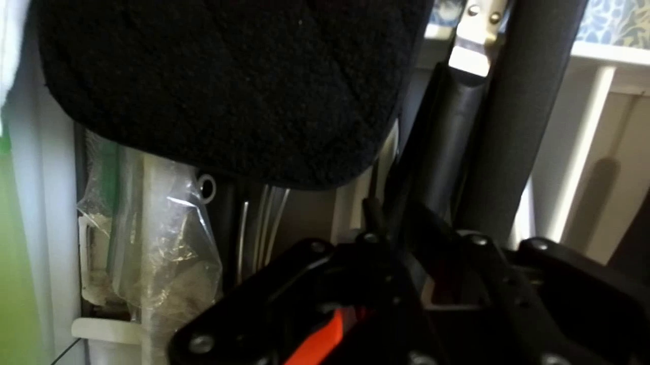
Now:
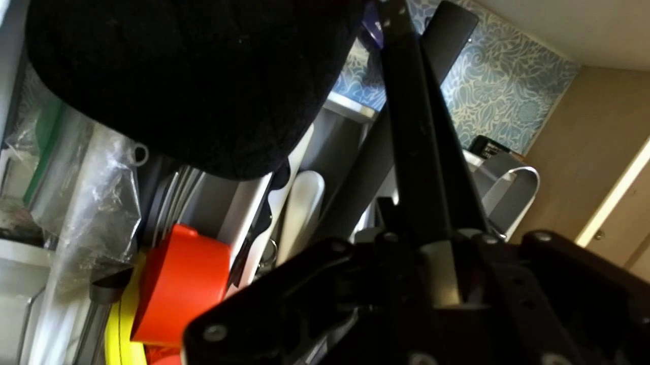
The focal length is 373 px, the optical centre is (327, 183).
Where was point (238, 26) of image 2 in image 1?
out of view
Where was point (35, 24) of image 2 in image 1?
[44, 46]
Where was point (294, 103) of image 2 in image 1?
[377, 47]
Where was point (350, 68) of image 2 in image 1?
[452, 0]
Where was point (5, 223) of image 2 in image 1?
[98, 299]
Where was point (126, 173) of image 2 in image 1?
[191, 212]
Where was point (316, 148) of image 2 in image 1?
hidden
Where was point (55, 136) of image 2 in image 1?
[117, 188]
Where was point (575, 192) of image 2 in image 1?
out of view
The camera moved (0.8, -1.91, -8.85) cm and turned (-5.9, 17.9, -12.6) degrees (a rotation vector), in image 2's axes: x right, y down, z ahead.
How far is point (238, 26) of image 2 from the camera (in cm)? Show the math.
Match in image 1: out of view, so can't triangulate
Depth ≈ 21.2 cm
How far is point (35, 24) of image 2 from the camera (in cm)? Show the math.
Match in image 1: (44, 46)
Lens distortion: small
Without the rotation = (44, 46) rotated by (5.9, -17.9, 12.6) degrees = (-172, -167)
Parallax in x = -172 − 35 = -207 px
Pixels from centre = -172 − 327 = -499 px
Depth = (focal length × move right − pixels from centre × move ahead) ÷ parallax = (373 × 0.8 − (-499) × (-8.85)) ÷ (-207) = (298.4 − 4416.15) ÷ (-207) = -4117.75 ÷ (-207) = 19.9 cm
